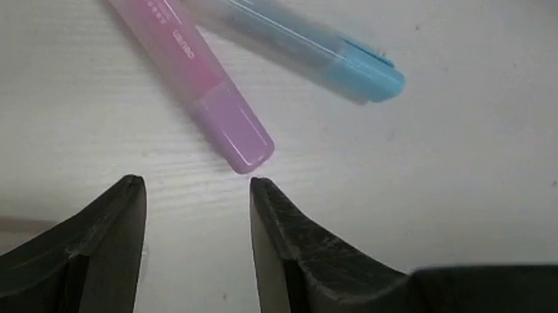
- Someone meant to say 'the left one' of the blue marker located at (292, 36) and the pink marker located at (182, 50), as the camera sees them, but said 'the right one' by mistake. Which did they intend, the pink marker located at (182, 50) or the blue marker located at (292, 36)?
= the pink marker
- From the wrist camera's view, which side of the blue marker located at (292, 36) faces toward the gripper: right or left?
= left
